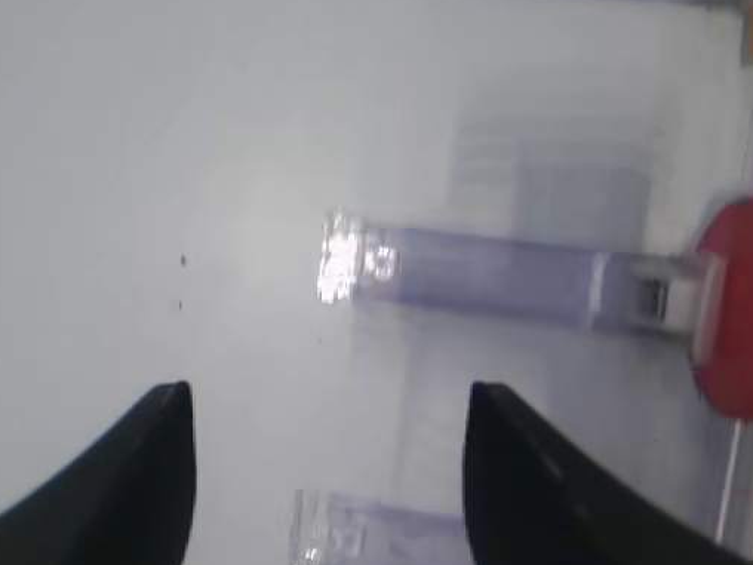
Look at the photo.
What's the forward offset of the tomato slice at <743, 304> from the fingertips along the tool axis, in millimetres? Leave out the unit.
117
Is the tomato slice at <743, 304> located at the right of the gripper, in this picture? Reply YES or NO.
YES
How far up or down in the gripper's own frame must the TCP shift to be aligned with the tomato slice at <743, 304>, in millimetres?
down: 39
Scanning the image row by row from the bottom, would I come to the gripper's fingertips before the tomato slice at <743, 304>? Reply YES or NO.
YES
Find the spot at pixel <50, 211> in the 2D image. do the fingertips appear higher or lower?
lower
